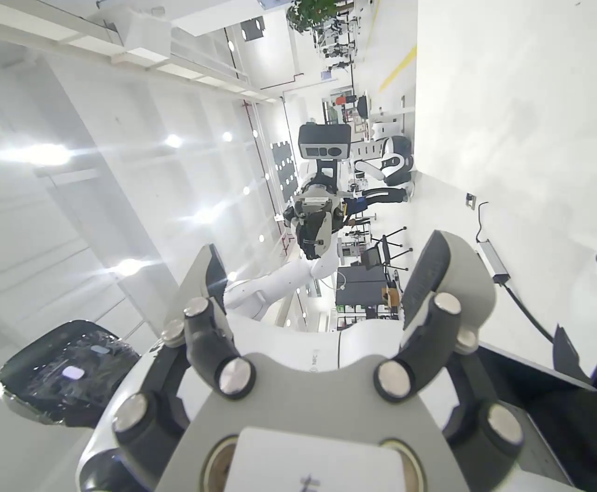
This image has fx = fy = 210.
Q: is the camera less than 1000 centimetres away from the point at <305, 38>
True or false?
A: True
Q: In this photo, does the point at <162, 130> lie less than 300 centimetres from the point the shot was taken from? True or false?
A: False
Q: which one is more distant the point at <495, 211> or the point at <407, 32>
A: The point at <407, 32>
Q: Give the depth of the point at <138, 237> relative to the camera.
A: About 430 centimetres
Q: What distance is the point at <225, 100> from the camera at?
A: About 639 centimetres
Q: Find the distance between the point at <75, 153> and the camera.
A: About 352 centimetres
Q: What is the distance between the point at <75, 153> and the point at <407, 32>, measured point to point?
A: About 537 centimetres
